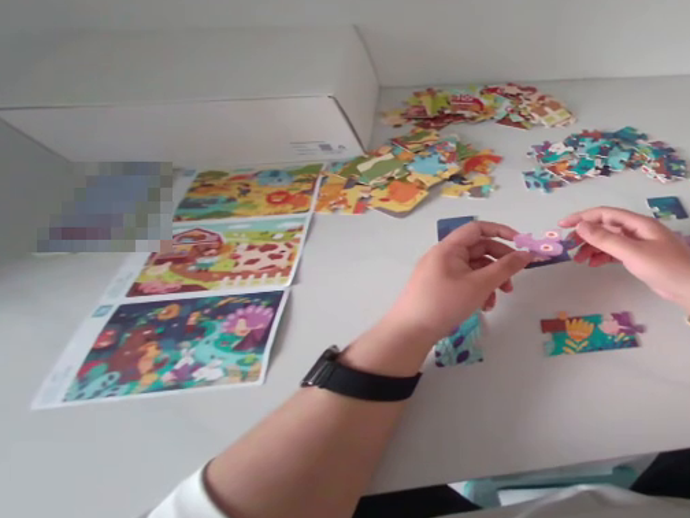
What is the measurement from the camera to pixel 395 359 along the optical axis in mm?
353

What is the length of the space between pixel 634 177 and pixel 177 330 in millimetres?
549

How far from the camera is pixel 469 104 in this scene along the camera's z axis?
62.9 centimetres

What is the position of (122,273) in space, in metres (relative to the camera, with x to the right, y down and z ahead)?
(-0.217, 0.015, 0.634)

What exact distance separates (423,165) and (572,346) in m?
0.353

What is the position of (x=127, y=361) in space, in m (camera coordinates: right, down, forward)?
(-0.179, 0.121, 0.550)

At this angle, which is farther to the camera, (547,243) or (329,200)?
(329,200)

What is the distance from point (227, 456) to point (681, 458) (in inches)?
21.00

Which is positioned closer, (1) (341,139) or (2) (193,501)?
(2) (193,501)

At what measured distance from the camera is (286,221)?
0.603 m

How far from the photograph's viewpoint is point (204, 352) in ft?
1.709

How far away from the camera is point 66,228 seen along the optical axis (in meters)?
0.687

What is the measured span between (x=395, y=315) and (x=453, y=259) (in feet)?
0.245

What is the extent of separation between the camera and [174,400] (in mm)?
521

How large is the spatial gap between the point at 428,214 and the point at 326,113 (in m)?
0.234

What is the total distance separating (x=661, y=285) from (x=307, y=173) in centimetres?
49.3

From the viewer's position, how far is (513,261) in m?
0.359

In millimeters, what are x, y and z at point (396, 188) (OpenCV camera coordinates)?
(57, -117, 574)

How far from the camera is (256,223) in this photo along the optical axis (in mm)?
617

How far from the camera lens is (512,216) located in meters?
0.497
